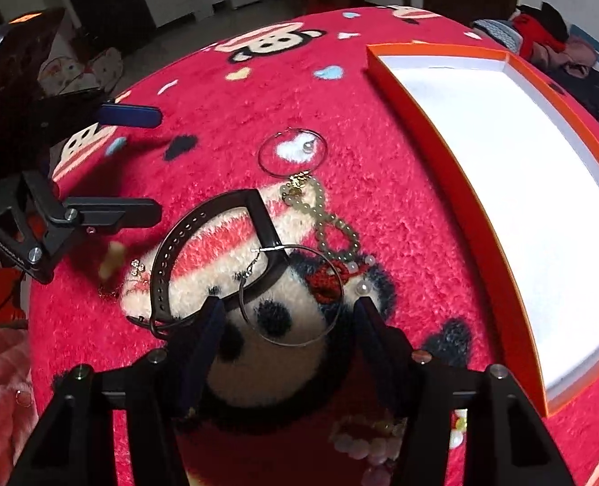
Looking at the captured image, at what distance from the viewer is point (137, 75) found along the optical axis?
207.6 centimetres

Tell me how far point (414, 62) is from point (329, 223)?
214 mm

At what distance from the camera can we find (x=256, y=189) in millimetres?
171

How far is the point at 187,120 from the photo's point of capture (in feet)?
0.808

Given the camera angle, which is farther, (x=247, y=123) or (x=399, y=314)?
(x=247, y=123)

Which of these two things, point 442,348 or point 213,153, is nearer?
point 442,348

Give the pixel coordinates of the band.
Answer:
(169, 249)

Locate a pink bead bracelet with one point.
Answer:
(368, 443)

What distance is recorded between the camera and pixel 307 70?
0.260 meters

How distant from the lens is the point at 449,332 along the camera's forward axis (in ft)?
0.417

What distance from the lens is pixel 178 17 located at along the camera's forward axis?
274.0 cm

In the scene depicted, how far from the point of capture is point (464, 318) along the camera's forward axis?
12.9cm

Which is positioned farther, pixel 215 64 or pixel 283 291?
pixel 215 64

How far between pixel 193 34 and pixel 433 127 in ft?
11.810

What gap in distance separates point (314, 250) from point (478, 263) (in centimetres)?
9.8

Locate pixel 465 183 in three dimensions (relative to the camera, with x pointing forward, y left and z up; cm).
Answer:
(13.2, -9.3, 3.2)

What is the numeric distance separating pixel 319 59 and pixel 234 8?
4.186m

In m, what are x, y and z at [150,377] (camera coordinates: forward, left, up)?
(0.063, 0.042, -0.039)

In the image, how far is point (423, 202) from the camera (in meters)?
0.164
